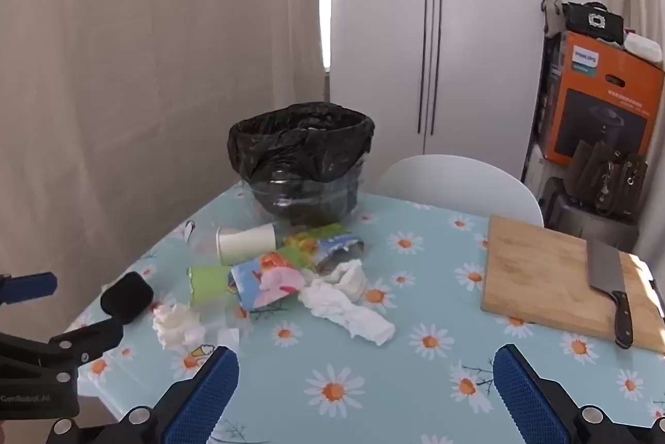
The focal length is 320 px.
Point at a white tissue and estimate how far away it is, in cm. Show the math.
Position in the image: (324, 300)
Opposite edges: (303, 288), (387, 340)
Apparent span = sqrt((387 - 303)^2 + (340 - 288)^2) = 99 px
Real span ≈ 12.4 cm
Distance from the camera = focal length * real span / apparent span = 320 * 12.4 / 99 = 40.1 cm
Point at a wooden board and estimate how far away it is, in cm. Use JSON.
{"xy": [535, 269], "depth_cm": 45.3}
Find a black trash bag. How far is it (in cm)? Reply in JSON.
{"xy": [301, 155], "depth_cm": 41.2}
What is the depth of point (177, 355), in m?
0.345
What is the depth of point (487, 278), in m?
0.440
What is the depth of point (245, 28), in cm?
78.6
